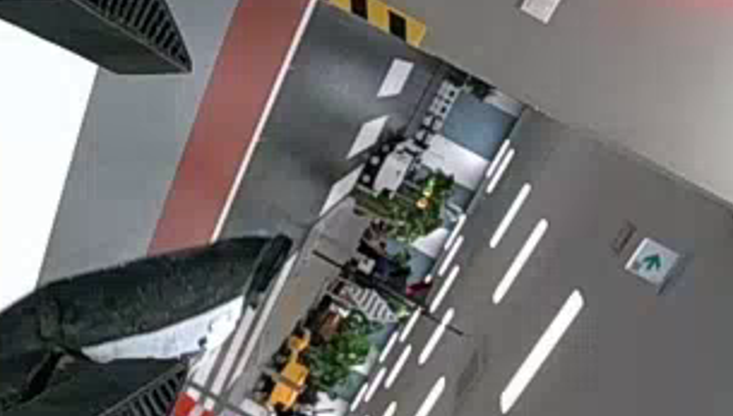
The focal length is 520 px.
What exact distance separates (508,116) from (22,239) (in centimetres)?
1442.9

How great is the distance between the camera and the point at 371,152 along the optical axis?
907.3 centimetres

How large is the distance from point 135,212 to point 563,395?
9.917 feet

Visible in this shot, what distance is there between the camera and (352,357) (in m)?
11.181

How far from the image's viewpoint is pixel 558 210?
20.442ft

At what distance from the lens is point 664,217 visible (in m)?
3.536

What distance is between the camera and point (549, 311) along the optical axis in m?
4.760

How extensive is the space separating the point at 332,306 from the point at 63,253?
9767 mm

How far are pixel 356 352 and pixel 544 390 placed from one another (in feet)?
25.327

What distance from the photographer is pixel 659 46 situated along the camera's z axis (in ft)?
6.419

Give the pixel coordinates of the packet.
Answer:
(133, 292)

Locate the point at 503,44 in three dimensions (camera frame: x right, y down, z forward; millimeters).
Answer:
(549, -653, 2074)

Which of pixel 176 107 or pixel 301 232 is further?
pixel 301 232

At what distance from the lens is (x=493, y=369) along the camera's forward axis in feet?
17.613

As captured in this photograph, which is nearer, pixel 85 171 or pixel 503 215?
pixel 85 171

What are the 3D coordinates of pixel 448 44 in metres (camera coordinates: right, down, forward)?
(0.334, -0.665, 2.119)

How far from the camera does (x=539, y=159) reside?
9.003 meters

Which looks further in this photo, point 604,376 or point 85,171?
point 604,376
